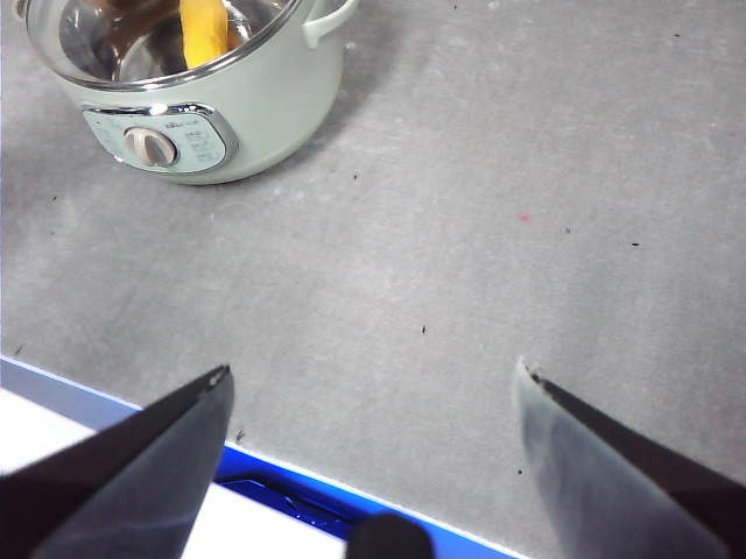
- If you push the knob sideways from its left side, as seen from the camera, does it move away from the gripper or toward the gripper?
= toward the gripper
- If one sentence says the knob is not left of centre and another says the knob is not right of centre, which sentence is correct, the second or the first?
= the second
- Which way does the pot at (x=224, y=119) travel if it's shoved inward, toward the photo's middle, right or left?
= right
